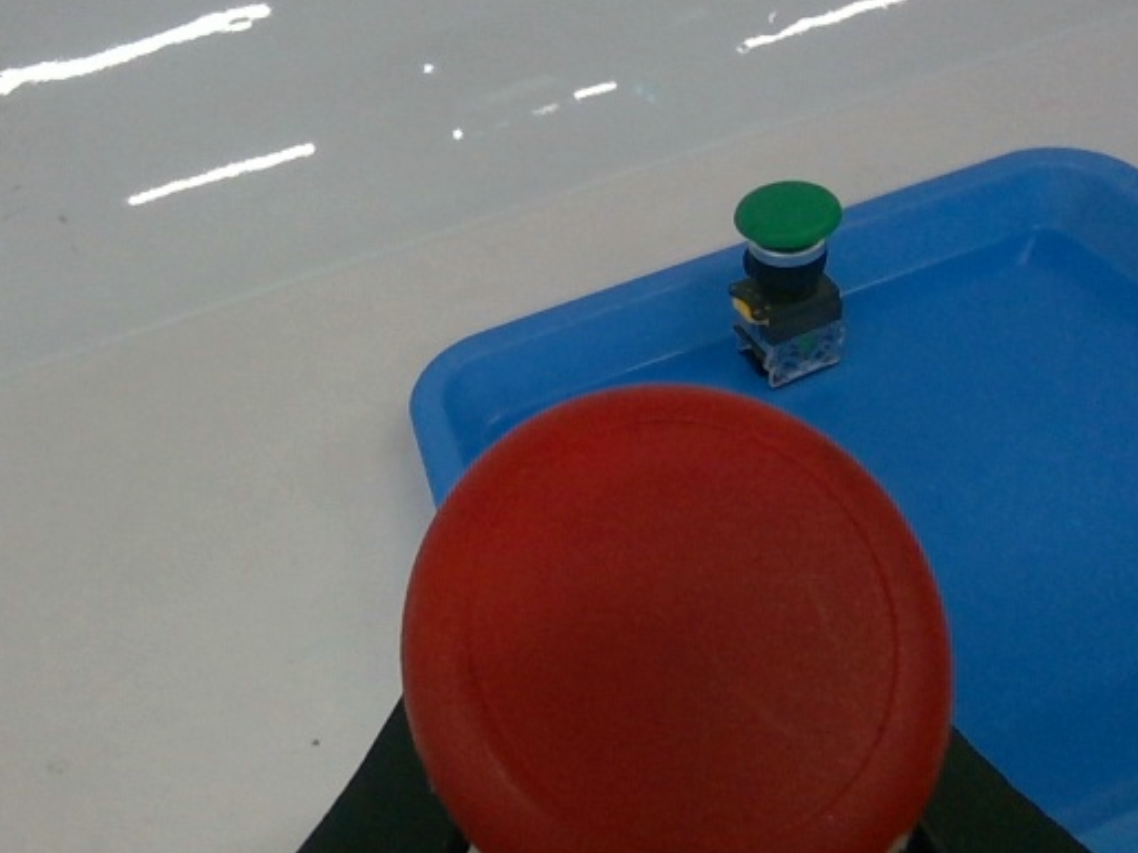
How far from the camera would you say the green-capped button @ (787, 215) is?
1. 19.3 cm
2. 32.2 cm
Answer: 2.
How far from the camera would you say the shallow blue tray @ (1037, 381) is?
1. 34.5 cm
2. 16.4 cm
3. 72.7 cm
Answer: 1.
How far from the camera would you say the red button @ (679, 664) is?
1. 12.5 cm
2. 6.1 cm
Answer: 2.
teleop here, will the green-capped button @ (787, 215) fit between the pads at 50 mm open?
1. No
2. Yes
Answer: 2.
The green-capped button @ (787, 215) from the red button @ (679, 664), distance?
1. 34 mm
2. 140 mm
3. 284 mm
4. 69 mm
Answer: 3.
